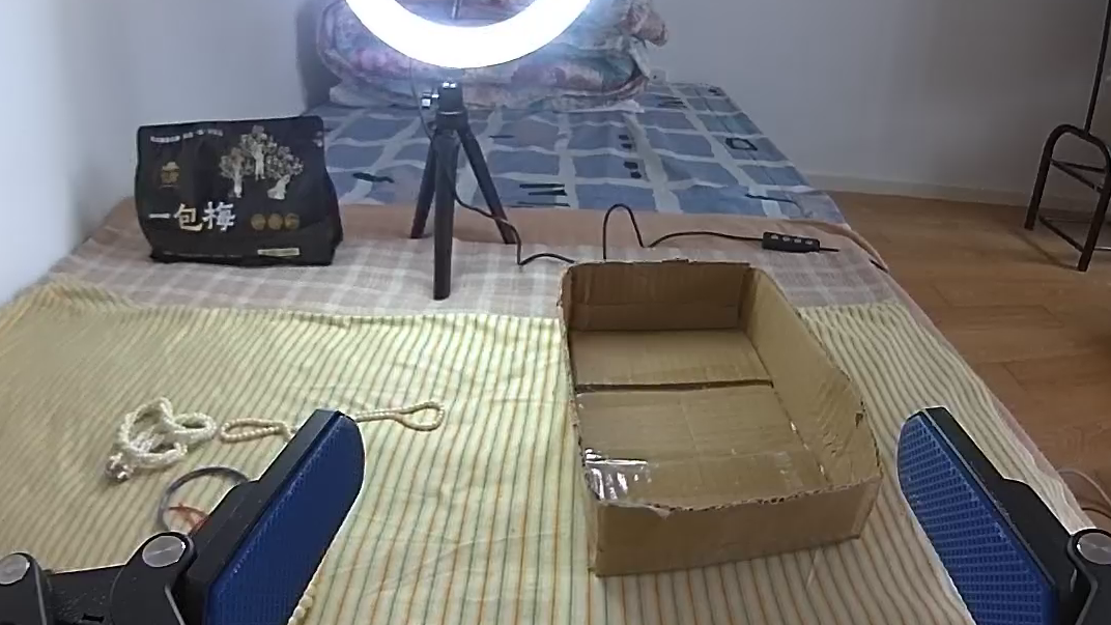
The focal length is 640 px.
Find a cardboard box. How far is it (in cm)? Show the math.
Position in the image: (721, 438)
Opposite edges: (574, 422), (856, 393)
Apparent span = sqrt((856 - 574)^2 + (422 - 393)^2) = 283 px
True span: about 19.0 cm
Distance from the camera = focal length * true span / apparent span = 640 * 19.0 / 283 = 43.0 cm
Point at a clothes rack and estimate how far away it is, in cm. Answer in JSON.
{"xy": [1107, 196], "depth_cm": 145.2}
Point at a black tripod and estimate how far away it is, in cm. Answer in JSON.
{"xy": [450, 125], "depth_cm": 59.1}
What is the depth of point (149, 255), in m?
0.57
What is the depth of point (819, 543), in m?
0.33
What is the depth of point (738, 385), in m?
0.47
